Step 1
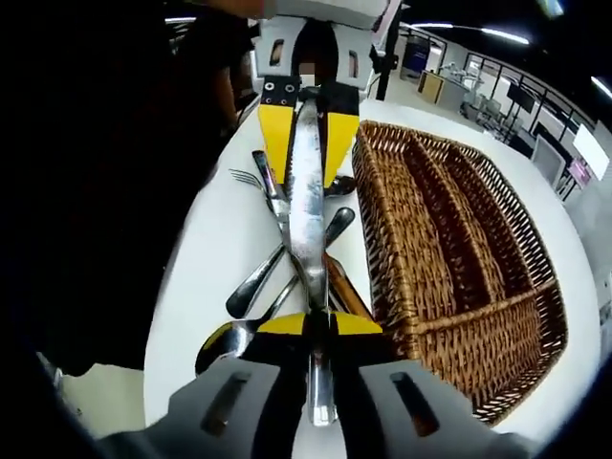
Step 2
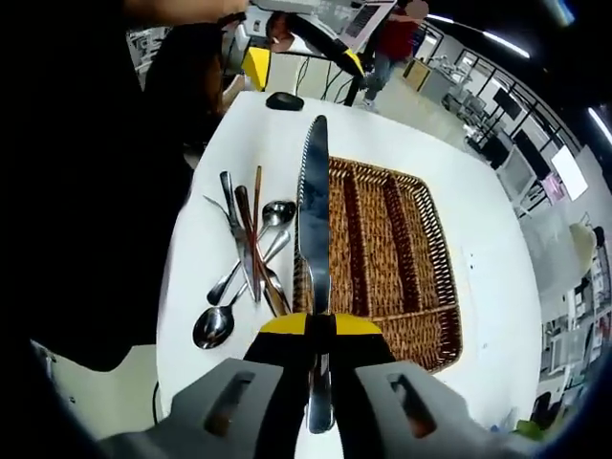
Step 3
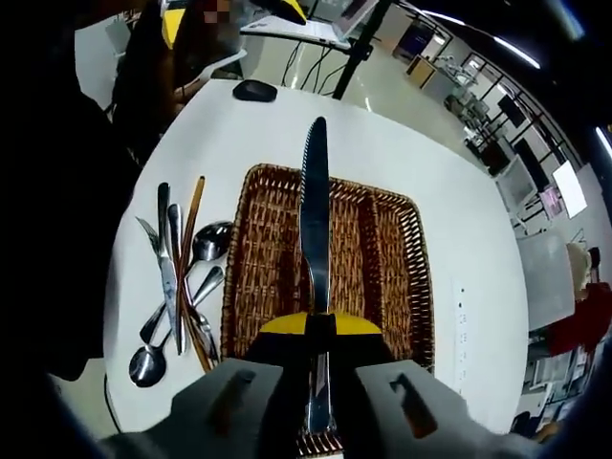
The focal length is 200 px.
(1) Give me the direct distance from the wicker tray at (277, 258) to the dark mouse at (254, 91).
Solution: 35.5 cm
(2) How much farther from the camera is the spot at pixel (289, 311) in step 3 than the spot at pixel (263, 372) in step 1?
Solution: 16.2 cm
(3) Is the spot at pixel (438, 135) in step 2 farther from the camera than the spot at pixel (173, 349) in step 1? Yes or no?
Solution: yes
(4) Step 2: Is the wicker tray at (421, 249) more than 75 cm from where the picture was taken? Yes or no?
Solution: no
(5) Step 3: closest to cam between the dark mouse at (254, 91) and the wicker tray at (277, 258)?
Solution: the wicker tray
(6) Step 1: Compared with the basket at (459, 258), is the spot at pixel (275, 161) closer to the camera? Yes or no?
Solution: yes
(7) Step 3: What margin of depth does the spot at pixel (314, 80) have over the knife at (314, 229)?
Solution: 201.1 cm
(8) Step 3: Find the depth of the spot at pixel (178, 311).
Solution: 16.5 cm
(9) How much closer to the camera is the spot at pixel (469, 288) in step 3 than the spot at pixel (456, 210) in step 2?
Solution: 11.1 cm
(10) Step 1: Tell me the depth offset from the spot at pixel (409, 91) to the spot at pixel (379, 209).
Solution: -392.2 cm
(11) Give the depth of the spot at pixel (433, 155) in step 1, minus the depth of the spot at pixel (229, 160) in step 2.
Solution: -6.6 cm
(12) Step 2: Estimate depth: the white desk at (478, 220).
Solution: 46.1 cm
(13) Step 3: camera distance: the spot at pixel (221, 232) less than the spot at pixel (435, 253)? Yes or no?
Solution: yes
